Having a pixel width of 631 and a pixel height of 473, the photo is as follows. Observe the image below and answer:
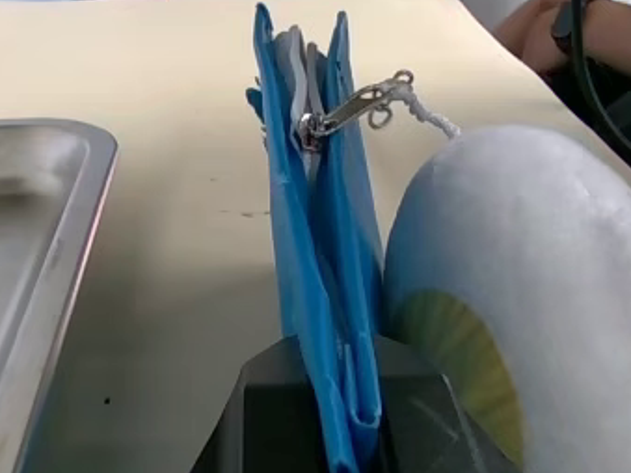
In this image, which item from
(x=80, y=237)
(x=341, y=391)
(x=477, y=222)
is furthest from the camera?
(x=80, y=237)

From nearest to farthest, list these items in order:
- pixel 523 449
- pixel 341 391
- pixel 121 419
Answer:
pixel 341 391, pixel 523 449, pixel 121 419

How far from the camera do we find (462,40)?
50.9cm

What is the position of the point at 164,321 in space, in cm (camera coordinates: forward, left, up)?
(21.1, 4.4, -2.5)

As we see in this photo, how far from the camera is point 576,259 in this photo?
0.109m

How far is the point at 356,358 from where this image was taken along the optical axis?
74 mm

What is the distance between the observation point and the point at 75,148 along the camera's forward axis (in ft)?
0.936

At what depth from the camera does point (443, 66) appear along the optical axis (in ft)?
1.490

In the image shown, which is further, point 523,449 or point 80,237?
point 80,237

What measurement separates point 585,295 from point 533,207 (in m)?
0.017

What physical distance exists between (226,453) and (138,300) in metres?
0.161

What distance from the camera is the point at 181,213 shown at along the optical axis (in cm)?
26.8

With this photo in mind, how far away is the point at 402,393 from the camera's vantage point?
0.235 feet

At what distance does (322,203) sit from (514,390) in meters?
0.038

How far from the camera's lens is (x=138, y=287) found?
0.226 metres

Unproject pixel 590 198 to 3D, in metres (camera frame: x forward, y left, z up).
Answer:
(0.117, -0.042, 0.006)

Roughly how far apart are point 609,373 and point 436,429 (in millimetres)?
43

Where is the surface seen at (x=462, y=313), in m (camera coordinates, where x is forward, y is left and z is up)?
(0.115, -0.023, -0.012)

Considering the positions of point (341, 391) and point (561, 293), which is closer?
point (341, 391)

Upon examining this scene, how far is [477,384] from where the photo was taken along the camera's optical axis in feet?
0.357

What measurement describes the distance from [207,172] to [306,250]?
21.8 centimetres

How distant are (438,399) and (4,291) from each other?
19.1 centimetres
